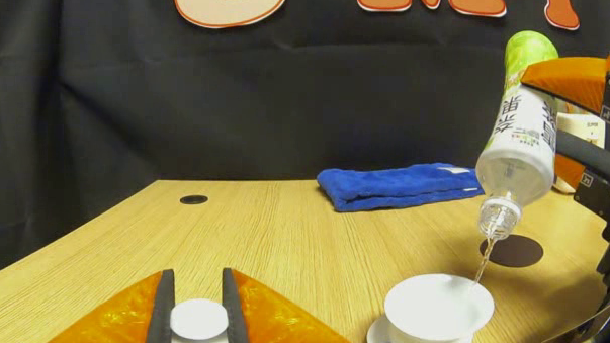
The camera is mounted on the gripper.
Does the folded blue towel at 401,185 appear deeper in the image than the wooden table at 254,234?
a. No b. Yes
b
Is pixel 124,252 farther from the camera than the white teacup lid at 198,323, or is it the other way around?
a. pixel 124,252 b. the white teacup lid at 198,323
a
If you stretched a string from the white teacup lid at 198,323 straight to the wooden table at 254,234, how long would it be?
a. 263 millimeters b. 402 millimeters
b
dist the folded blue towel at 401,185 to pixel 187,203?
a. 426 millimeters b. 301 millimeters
a
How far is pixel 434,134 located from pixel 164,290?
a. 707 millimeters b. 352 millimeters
a
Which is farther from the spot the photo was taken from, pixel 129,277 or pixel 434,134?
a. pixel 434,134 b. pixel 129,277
a
